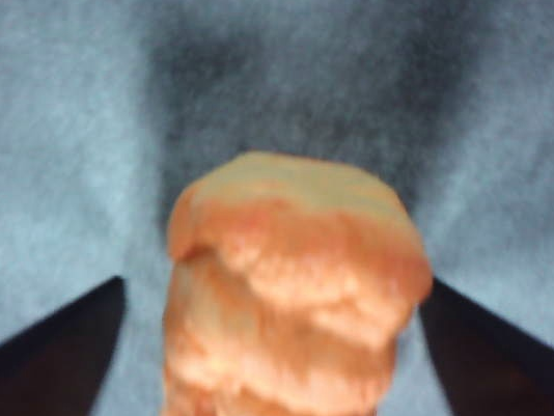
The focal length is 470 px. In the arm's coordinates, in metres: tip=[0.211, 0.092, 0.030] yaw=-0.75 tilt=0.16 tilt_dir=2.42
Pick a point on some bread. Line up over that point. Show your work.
Bread: pixel (301, 274)
Going straight down, the gripper lands at: (273, 289)
Offset right in the image ≈ 0.009 m
Offset up in the image ≈ 0.022 m
Image right, in the arm's axes = (cos(yaw), sin(yaw)) = (cos(-0.75), sin(-0.75)) = (0.732, -0.682)
Image up, in the arm's axes = (-sin(yaw), cos(yaw)) = (0.682, 0.732)
Move = offset right * image right + offset up * image up = 0.009 * (0.732, -0.682) + 0.022 * (0.682, 0.732) = (0.022, 0.010) m
New position = tip + move = (0.211, 0.092) + (0.022, 0.010) = (0.233, 0.102) m
Distance to move = sqrt(0.022^2 + 0.010^2) = 0.024 m
Lined up before moving (within 0.02 m)? 0.024 >= 0.02, so no
